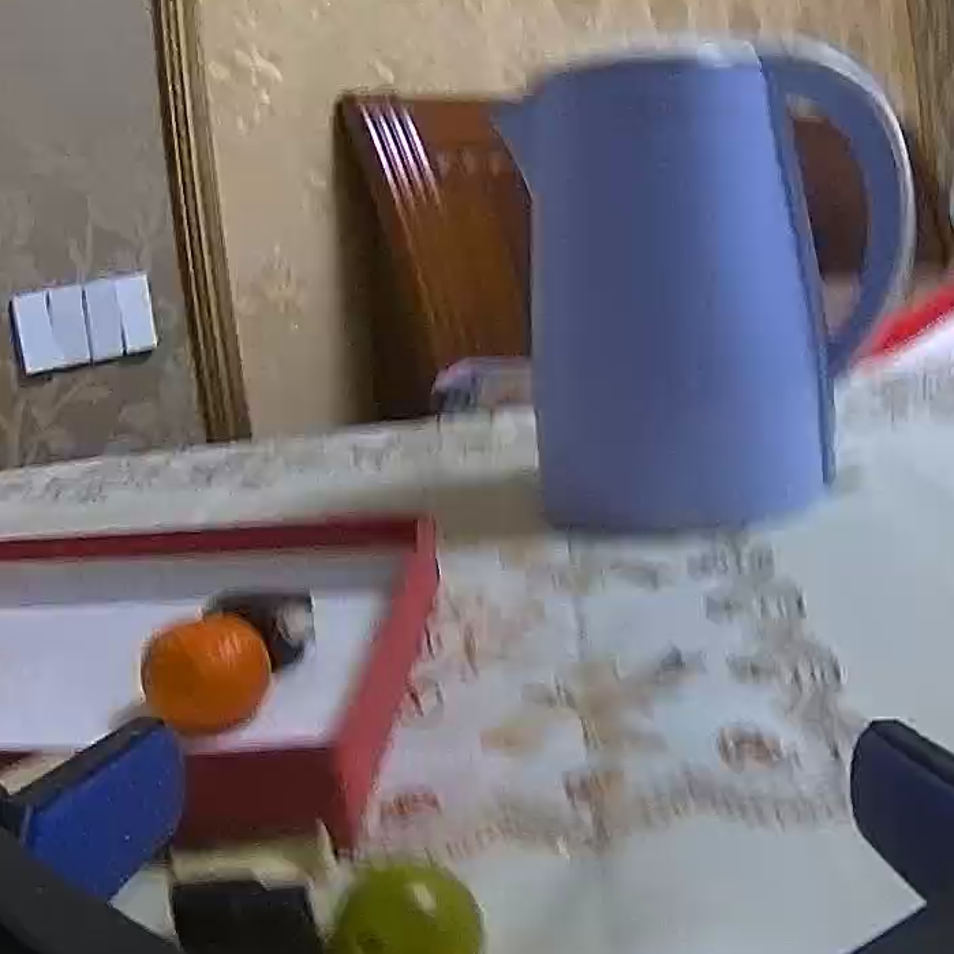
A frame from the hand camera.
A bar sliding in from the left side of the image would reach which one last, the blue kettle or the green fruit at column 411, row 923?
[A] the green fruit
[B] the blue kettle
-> B
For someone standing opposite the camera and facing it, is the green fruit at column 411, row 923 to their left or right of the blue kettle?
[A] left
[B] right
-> B
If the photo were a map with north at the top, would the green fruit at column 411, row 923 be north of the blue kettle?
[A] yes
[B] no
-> B
